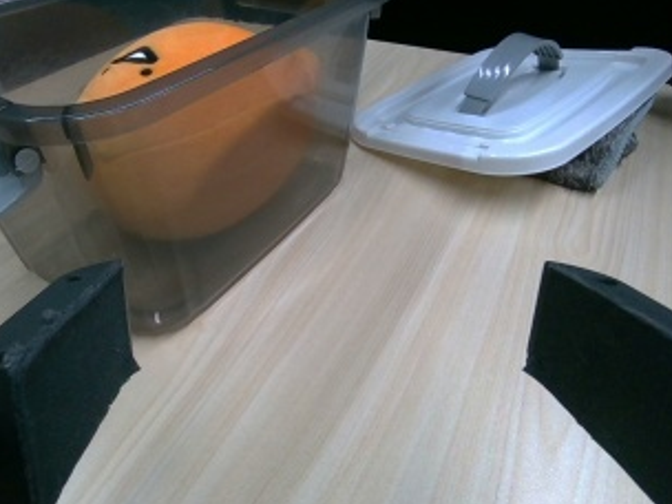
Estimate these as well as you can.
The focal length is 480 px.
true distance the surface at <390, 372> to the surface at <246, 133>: 13.0cm
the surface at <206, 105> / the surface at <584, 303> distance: 15.5cm
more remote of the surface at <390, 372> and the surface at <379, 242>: the surface at <379, 242>
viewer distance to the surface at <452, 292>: 27.0cm
